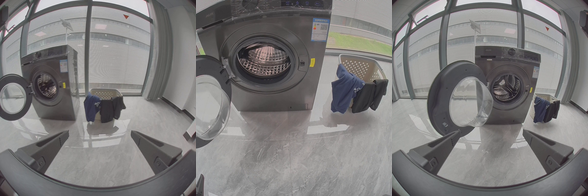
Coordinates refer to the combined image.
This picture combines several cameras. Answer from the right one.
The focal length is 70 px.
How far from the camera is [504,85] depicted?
86.3cm

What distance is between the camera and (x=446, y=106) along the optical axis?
237 mm

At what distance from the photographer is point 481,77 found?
444 millimetres

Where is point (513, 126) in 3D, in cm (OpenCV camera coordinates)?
(29.4, 36.6, 77.6)

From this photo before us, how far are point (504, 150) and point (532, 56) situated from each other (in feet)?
2.912

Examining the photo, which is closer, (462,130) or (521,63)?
(462,130)

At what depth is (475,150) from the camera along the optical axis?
20.05 inches

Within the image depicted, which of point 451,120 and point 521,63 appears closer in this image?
point 451,120

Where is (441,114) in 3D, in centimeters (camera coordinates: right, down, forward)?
(-18.8, 6.5, 21.8)

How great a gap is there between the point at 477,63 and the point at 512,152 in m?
0.848

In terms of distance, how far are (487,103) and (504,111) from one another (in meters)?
0.302

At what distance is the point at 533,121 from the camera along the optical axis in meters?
0.773

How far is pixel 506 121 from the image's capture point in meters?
0.776

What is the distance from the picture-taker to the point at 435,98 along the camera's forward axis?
0.204m

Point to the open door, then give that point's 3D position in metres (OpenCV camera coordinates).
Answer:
[452, 98], at (-0.158, 0.001, 0.256)

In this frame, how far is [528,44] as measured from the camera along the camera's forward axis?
0.986 meters

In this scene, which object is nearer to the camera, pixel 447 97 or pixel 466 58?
pixel 447 97

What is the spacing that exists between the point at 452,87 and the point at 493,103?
474mm
